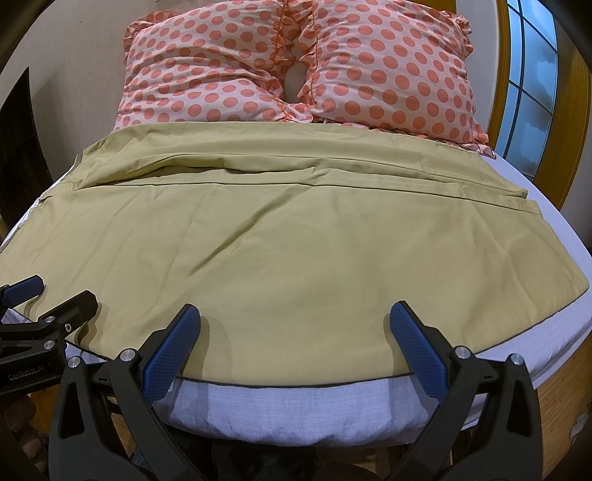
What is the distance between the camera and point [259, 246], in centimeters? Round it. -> 15
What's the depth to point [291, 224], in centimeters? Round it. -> 17
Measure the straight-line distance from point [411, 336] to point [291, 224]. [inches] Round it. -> 4
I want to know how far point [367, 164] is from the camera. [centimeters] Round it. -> 23
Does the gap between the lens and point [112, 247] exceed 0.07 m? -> yes
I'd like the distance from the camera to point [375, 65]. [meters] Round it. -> 0.30
